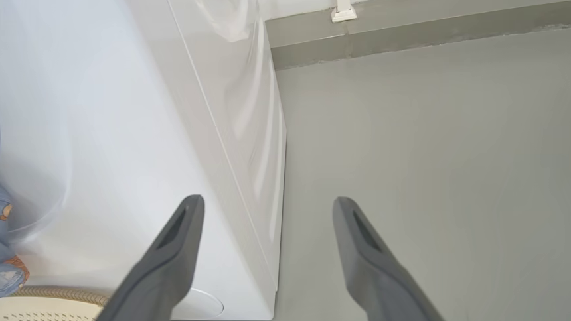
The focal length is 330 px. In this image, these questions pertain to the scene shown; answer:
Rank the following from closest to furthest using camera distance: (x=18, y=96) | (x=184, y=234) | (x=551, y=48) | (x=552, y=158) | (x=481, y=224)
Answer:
(x=184, y=234) → (x=18, y=96) → (x=481, y=224) → (x=552, y=158) → (x=551, y=48)

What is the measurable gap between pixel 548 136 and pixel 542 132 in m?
0.01

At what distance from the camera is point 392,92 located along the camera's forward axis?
74.8 centimetres

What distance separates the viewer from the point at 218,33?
28.2 centimetres

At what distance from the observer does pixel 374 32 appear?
838 mm

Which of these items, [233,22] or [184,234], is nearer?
[184,234]

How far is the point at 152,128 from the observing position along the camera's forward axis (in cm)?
19.7

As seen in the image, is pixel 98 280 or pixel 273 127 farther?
pixel 273 127

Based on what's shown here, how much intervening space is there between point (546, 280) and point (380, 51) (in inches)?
25.05

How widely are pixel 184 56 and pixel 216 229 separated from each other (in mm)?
139

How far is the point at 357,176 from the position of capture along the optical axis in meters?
0.59

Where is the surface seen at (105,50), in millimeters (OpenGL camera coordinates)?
(-95, 58, -162)

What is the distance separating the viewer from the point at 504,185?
51.7 cm

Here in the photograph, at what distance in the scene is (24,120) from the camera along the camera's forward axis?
22.2 centimetres

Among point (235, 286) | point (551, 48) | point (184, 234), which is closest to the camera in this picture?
point (184, 234)

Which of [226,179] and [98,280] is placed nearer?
[226,179]

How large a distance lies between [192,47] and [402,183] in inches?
17.34

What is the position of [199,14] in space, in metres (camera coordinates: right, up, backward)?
(-0.065, 0.110, -0.238)

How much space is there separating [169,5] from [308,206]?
1.392 ft

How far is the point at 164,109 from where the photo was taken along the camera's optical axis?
18.7 cm

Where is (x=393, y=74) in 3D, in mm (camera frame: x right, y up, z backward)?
(258, 206, -798)

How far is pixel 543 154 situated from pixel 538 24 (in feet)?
1.50

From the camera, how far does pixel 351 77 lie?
827 millimetres
